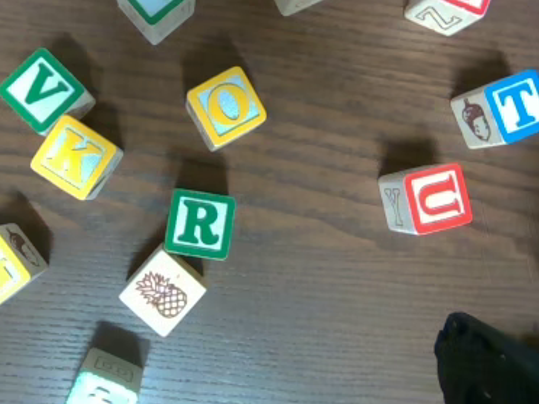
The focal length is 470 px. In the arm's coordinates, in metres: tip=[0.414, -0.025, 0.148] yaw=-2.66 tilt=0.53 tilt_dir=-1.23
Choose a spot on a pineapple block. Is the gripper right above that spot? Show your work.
Pineapple block: at (163, 294)
Spot straight below the gripper: (182, 264)
Gap right in the image ≈ -0.009 m
Gap up in the image ≈ -0.015 m
Image right, in the arm's axes = (cos(yaw), sin(yaw)) = (cos(-2.66), sin(-2.66)) = (-0.886, -0.463)
Image up, in the arm's axes = (-sin(yaw), cos(yaw)) = (0.463, -0.886)
Move = gap right × image right + gap up × image up = -0.009 × (-0.886, -0.463) + (-0.015) × (0.463, -0.886) = (0.001, 0.017) m
New position = tip + move = (0.414, -0.025) + (0.001, 0.017) = (0.415, -0.008) m
Length of the move = √(0.001² + 0.017²) = 0.017 m
Lined up (within 0.02 m)? 0.017 < 0.02, so yes
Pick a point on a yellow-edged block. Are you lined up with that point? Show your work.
Yellow-edged block: at (226, 110)
Spot straight below the gripper: (182, 264)
Gap right in the image ≈ 0.021 m
Gap up in the image ≈ 0.072 m
Image right, in the arm's axes = (cos(yaw), sin(yaw)) = (cos(-2.66), sin(-2.66)) = (-0.886, -0.463)
Image up, in the arm's axes = (-sin(yaw), cos(yaw)) = (0.463, -0.886)
Move = gap right × image right + gap up × image up = 0.021 × (-0.886, -0.463) + 0.072 × (0.463, -0.886) = (0.015, -0.074) m
New position = tip + move = (0.414, -0.025) + (0.015, -0.074) = (0.429, -0.099) m
Length of the move = √(0.015² + (-0.074)²) = 0.076 m
Lined up (within 0.02 m)? 0.076 ≥ 0.02, so no
